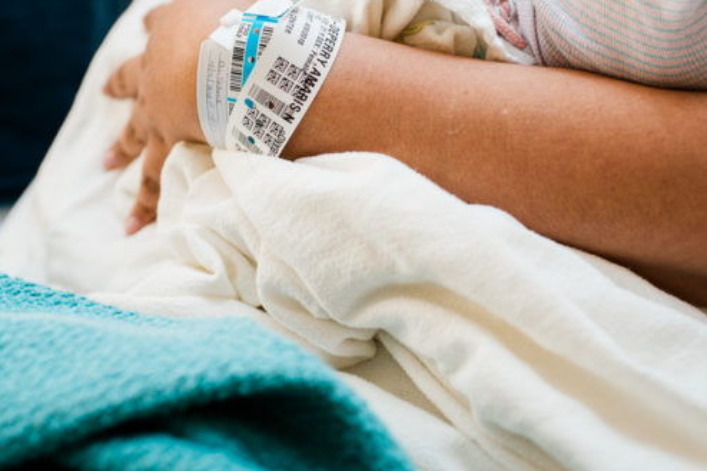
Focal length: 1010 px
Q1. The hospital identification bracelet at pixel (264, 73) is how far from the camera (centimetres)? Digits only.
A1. 43.4

